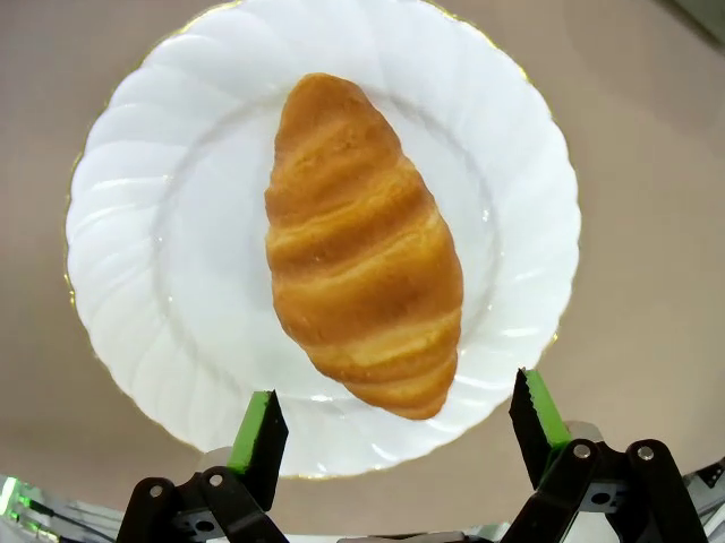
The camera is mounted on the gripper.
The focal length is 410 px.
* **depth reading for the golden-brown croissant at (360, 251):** 0.126 metres
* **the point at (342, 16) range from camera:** 0.122 metres
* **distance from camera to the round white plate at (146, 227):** 0.144 metres
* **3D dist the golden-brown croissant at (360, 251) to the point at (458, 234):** 0.059 metres
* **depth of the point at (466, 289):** 0.179 metres
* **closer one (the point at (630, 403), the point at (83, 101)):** the point at (83, 101)
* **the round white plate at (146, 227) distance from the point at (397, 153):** 0.099 metres
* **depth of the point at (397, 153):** 0.132 metres
